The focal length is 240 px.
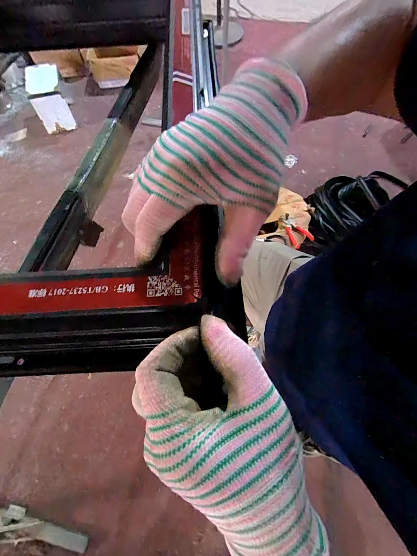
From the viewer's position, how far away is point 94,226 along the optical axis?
332mm

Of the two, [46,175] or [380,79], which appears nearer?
[380,79]

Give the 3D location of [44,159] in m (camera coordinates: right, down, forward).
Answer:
(-1.251, -0.901, 1.795)

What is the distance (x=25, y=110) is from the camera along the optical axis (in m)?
1.997

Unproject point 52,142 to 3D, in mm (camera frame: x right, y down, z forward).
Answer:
(-1193, -1037, 1804)

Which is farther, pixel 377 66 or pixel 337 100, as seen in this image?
pixel 337 100

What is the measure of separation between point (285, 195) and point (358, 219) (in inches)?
15.04

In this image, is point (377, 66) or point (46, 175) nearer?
point (377, 66)

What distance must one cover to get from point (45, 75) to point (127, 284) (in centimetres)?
223.0

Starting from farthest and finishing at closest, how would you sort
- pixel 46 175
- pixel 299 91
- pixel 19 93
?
pixel 19 93 → pixel 46 175 → pixel 299 91

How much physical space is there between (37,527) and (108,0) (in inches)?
60.26

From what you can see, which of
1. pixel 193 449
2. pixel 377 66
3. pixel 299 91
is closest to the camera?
pixel 193 449

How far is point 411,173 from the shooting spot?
5.145 ft

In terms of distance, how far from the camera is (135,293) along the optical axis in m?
0.166

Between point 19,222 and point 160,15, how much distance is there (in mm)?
1565

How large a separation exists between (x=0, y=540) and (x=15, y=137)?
2.413 metres

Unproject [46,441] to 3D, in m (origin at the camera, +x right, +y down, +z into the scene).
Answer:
(-0.668, 0.674, 0.970)

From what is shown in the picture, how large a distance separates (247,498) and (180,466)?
0.122 feet

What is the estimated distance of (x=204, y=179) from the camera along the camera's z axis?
148 mm

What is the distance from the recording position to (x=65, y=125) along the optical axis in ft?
5.829

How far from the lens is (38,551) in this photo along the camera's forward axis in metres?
0.834

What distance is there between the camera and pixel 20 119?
2002 mm

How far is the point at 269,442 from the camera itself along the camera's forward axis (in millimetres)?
121
